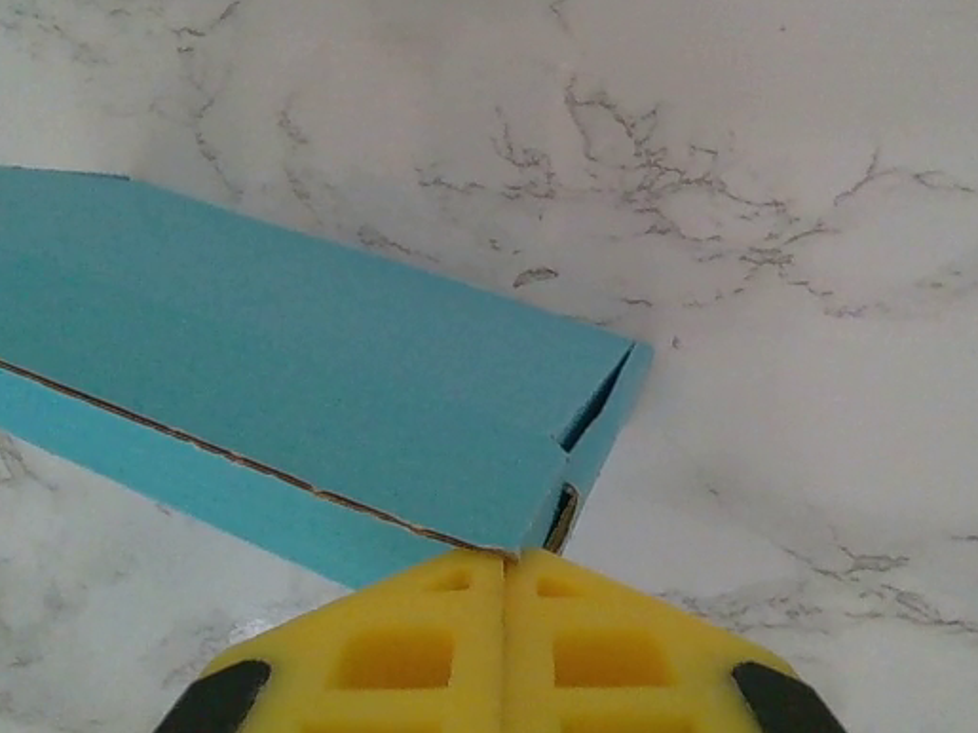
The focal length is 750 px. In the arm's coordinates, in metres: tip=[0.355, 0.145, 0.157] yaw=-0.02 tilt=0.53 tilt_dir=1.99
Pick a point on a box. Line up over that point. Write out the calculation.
Box: pixel (253, 350)
Spot straight below the gripper: (619, 436)
Offset right in the image ≈ -0.057 m
Offset up in the image ≈ 0.029 m
Image right, in the arm's axes = (cos(yaw), sin(yaw)) = (cos(-0.02), sin(-0.02)) = (1.000, -0.020)
Image up, in the arm's axes = (-sin(yaw), cos(yaw)) = (0.020, 1.000)
Move = offset right × image right + offset up × image up = -0.057 × (1.000, -0.020) + 0.029 × (0.020, 1.000) = (-0.056, 0.030) m
New position = tip + move = (0.355, 0.145) + (-0.056, 0.030) = (0.299, 0.175) m
Distance to move = √((-0.056)² + 0.030²) = 0.064 m
Lined up before the move (within 0.02 m)? 0.064 ≥ 0.02, so no
